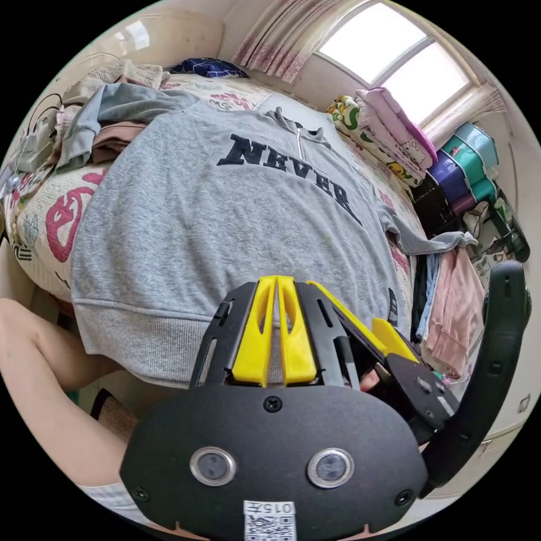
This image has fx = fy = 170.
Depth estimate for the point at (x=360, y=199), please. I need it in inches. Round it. 20in
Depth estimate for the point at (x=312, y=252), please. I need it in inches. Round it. 12in
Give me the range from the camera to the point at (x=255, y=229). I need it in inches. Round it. 11in
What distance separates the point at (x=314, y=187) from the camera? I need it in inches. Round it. 15in
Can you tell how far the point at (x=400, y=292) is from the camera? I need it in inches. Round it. 16in
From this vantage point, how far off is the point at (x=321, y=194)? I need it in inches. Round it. 16in
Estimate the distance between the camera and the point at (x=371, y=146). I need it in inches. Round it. 41in
